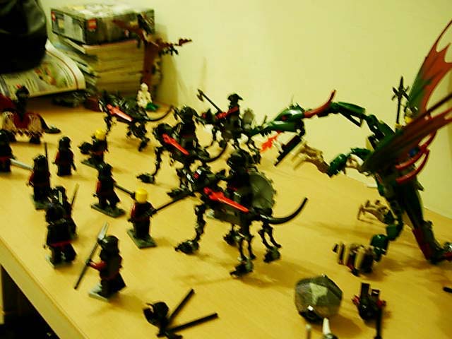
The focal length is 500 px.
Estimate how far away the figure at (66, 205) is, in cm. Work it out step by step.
Endpoints: (54, 186), (75, 237)
Actual span ~ 4.6 cm
Apparent span = sqrt((75 - 54)**2 + (237 - 186)**2) = 55 px
Distance from the camera = focal length * actual span / apparent span = 500 * 4.6 / 55 = 41.8 cm
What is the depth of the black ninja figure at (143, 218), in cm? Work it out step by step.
Endpoints: (138, 189), (142, 248)
Actual span ~ 5.1 cm
Apparent span = sqrt((142 - 138)**2 + (248 - 189)**2) = 59 px
Distance from the camera = focal length * actual span / apparent span = 500 * 5.1 / 59 = 43.2 cm
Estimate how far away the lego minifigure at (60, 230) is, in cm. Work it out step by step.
Endpoints: (52, 202), (64, 263)
Actual span ~ 4.8 cm
Apparent span = sqrt((64 - 52)**2 + (263 - 202)**2) = 62 px
Distance from the camera = focal length * actual span / apparent span = 500 * 4.8 / 62 = 38.7 cm
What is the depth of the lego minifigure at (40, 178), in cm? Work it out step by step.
Endpoints: (38, 155), (40, 209)
Actual span ~ 5.1 cm
Apparent span = sqrt((40 - 38)**2 + (209 - 155)**2) = 54 px
Distance from the camera = focal length * actual span / apparent span = 500 * 5.1 / 54 = 47.2 cm
